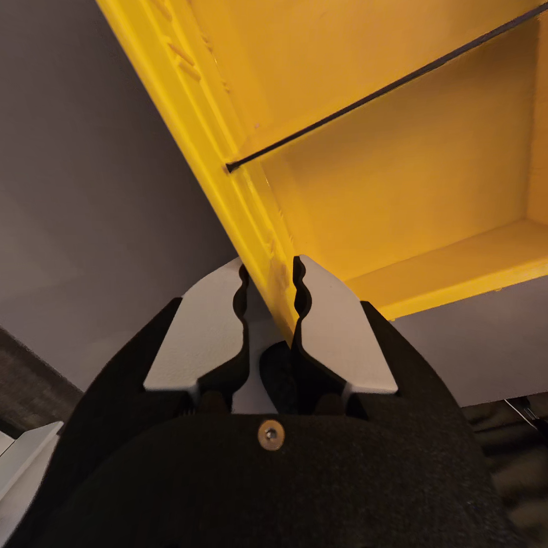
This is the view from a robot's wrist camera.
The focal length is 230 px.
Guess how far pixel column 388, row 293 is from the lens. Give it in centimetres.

18.8 centimetres

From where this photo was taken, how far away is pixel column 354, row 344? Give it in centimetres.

7.5 centimetres

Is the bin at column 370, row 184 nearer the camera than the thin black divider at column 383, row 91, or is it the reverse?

The thin black divider

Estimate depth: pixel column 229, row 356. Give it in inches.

2.8 inches

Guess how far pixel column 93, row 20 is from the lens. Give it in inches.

5.6 inches

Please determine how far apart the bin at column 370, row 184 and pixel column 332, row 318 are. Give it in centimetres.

14.3 centimetres

